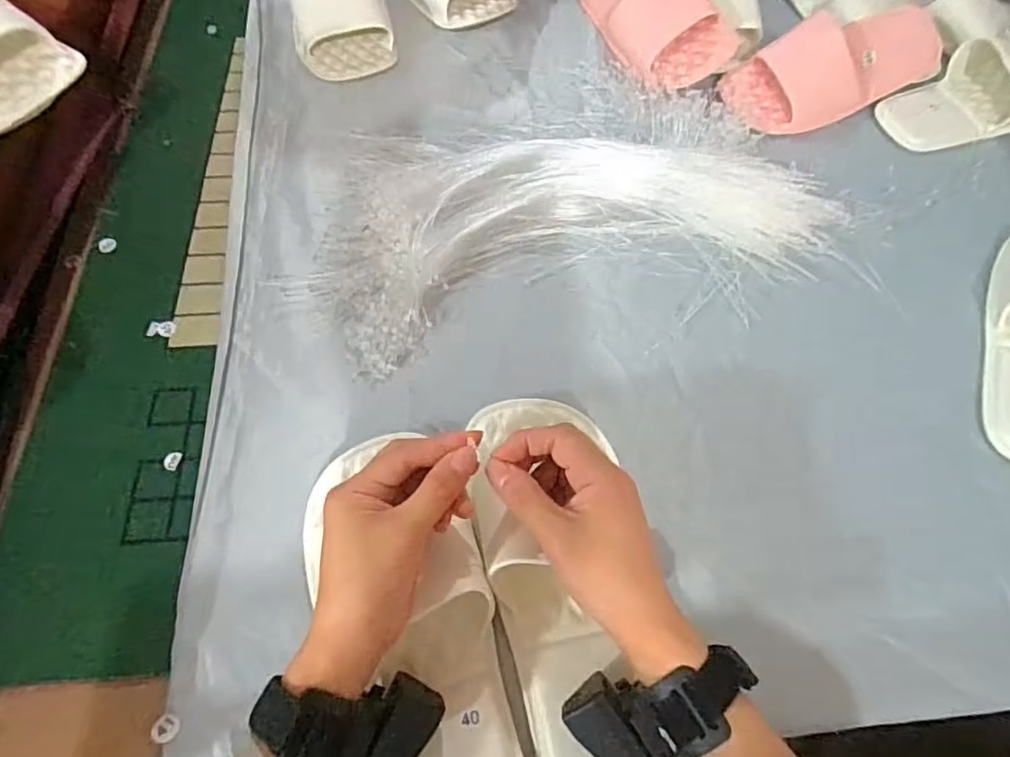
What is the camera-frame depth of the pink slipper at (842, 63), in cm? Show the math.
Edges: (730, 110), (932, 17)
Actual size parallel to the image plane ≈ 23.3 cm
Size in pixels = sqrt((932 - 730)^2 + (110 - 17)^2) = 222 px
Focal length ≈ 600 px
Depth = focal length * actual size / size in pixels = 600 * 23.3 / 222 = 63.0 cm
